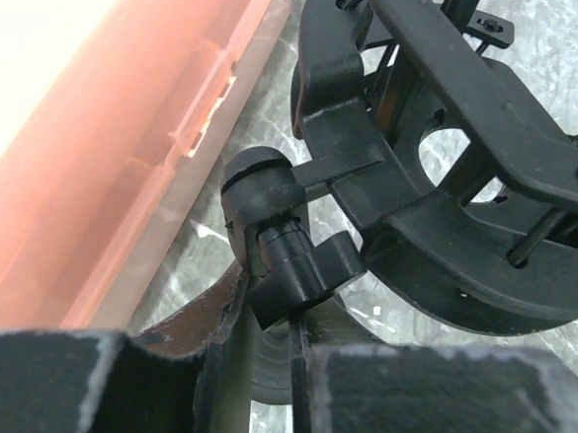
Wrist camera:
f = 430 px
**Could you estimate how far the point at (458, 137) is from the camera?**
40.4 cm or so.

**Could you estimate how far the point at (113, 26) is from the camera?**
19.6 cm or so.

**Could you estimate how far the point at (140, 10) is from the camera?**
20.8 cm or so.

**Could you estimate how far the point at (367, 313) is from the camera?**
35.1 cm or so.

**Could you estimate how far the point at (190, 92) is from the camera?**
26.9 cm or so.

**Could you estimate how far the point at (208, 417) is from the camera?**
6.4 cm or so.

